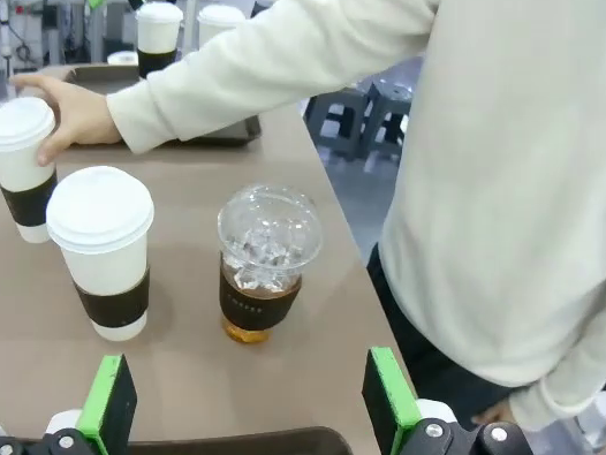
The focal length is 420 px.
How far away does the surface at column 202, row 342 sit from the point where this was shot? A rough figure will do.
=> The surface at column 202, row 342 is at a depth of 416mm.
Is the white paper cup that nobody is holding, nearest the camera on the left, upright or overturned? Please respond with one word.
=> Upright
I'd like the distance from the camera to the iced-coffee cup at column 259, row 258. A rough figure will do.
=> The camera is separated from the iced-coffee cup at column 259, row 258 by 325mm.
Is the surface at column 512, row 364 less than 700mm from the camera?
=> Yep
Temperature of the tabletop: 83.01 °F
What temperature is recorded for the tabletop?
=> The recorded temperature of the tabletop is 83.01 °F.
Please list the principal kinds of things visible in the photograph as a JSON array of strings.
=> ["paper cups", "clear plastic cup", "table", "trays", "person", "stools", "gripper jaws"]
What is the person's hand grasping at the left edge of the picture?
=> The hand is grasping a white lidded paper cup with a dark sleeve.
